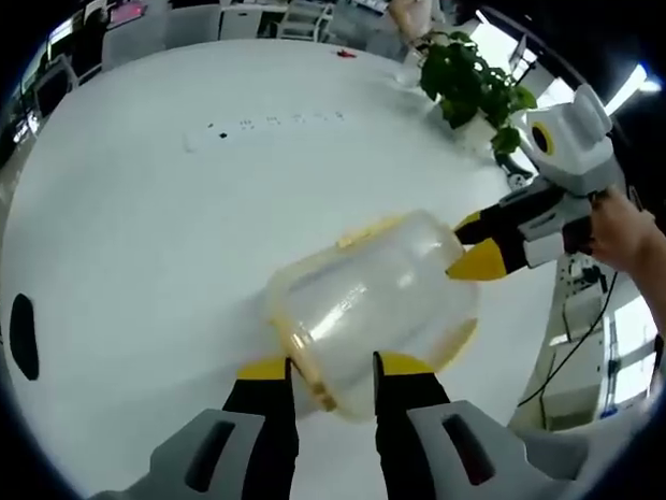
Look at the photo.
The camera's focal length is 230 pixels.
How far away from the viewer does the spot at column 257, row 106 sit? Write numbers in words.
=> thirty centimetres
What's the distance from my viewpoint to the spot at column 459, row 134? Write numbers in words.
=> forty-seven centimetres
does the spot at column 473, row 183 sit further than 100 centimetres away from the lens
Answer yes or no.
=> no
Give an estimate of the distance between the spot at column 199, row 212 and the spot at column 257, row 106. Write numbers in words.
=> twenty-two centimetres
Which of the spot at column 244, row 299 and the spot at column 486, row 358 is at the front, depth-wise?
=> the spot at column 244, row 299
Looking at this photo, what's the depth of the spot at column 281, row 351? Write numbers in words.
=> seventeen centimetres
